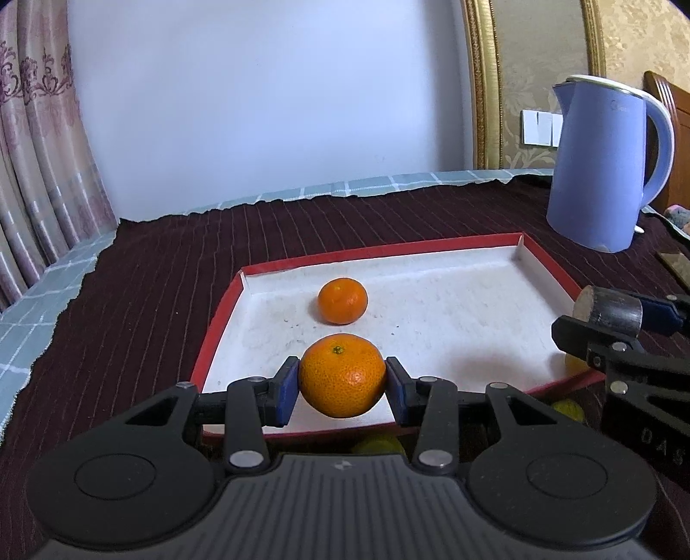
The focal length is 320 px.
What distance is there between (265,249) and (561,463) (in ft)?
1.377

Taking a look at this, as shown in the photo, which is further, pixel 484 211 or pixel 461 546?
pixel 484 211

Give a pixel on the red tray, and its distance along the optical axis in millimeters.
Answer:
(217, 318), 265 millimeters

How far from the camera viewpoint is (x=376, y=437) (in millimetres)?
167

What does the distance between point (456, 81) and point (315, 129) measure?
15.85 inches

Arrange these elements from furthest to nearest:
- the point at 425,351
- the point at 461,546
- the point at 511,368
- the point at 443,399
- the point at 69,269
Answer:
the point at 69,269 > the point at 425,351 > the point at 511,368 > the point at 443,399 > the point at 461,546

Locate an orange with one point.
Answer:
(342, 374)

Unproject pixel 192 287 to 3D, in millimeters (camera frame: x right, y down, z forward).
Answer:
(-186, 1, 372)

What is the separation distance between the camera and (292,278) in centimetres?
33.0

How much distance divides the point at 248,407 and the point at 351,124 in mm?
847

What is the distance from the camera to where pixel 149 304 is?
1.165 ft

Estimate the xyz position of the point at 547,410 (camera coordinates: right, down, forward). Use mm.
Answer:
(58, 35, 73)

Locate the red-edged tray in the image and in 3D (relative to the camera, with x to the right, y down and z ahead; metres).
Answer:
(548, 262), at (0.207, -0.024, 0.277)

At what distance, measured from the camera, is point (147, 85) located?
0.704 meters

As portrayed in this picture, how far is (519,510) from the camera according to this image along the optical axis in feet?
0.136

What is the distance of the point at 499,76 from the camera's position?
0.571 m

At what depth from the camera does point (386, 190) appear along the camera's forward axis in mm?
578

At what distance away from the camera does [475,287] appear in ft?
0.996

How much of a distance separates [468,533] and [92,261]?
2.351 ft

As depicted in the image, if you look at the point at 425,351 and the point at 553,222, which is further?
the point at 553,222
